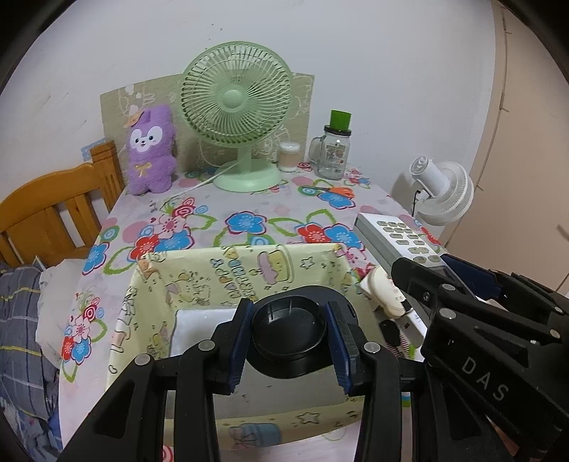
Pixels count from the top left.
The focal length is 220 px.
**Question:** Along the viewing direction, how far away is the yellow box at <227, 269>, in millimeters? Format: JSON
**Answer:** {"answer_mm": 198}

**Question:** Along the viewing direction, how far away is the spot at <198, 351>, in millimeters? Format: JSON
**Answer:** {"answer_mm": 71}

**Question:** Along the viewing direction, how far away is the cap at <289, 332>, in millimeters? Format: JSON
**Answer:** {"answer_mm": 110}

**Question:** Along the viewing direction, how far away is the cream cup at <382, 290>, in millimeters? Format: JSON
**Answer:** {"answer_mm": 250}

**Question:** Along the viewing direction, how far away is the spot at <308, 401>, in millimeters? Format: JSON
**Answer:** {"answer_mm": 172}

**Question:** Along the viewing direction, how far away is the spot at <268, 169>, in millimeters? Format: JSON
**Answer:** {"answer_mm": 519}

